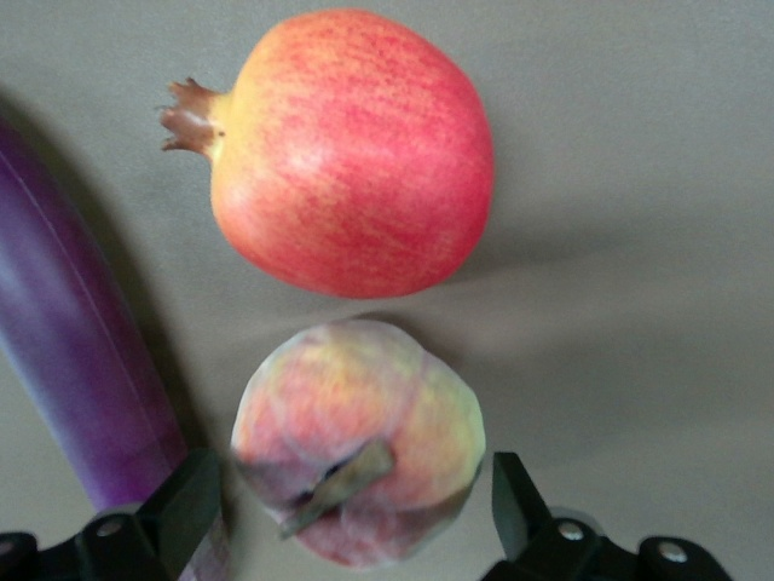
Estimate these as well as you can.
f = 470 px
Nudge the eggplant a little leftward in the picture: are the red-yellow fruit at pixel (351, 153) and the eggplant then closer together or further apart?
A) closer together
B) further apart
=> B)
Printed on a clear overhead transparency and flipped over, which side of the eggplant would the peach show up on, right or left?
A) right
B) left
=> B)
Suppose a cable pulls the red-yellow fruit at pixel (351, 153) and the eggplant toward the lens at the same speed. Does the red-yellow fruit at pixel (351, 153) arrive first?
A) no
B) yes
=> B)
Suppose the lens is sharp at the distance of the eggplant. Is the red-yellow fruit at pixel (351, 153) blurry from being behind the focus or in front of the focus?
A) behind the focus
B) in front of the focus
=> B)
